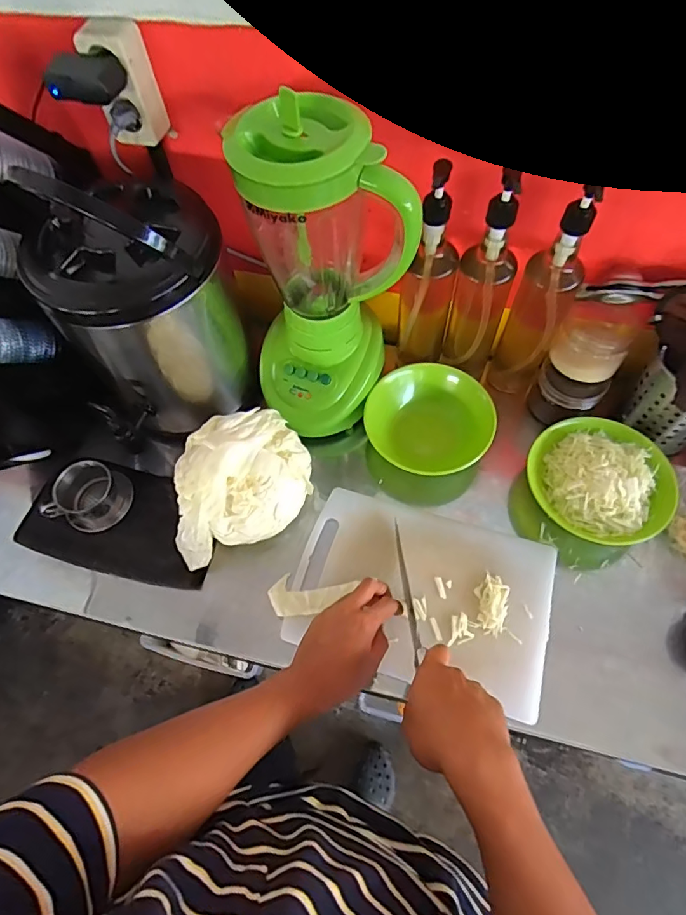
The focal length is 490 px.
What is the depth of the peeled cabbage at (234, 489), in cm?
62.3
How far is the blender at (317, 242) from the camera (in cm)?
57.2
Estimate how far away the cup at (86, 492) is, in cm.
65.3
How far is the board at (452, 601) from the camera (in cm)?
60.5
